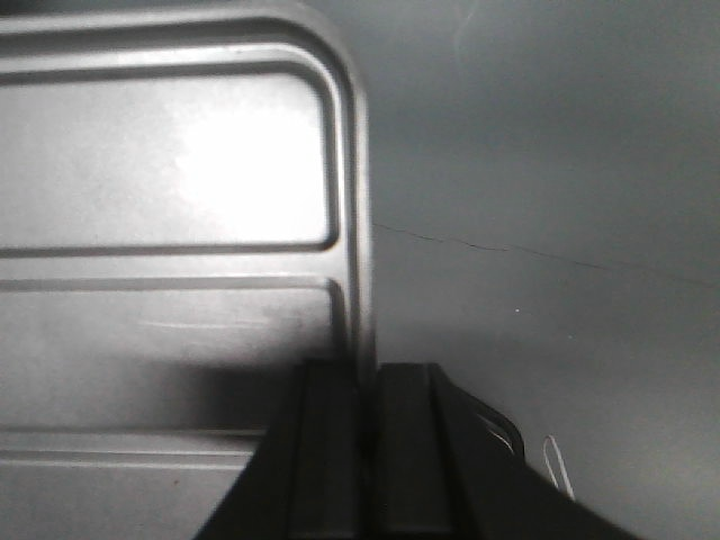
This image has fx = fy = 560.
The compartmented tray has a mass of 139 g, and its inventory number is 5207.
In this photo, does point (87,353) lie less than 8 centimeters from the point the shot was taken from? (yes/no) no
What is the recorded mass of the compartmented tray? 139 g
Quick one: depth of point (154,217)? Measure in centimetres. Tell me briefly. 11.7 centimeters, roughly.
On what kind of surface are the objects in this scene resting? They are resting on a flat, smooth grey surface with a thin, dark, crack-like line running across it.
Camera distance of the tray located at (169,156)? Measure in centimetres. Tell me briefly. It's 11.4 centimeters away.
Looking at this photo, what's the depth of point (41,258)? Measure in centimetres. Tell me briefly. I'd say 11.7 centimeters.
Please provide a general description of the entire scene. A metallic-looking grey item with rounded, recessed sections occupies the left side of the view, and a bright reflection appears on it. Dark, blurred gripper parts extend into the view from the bottom edge. A small, thin, looped object lies at the lower right.
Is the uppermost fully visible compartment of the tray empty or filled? Empty
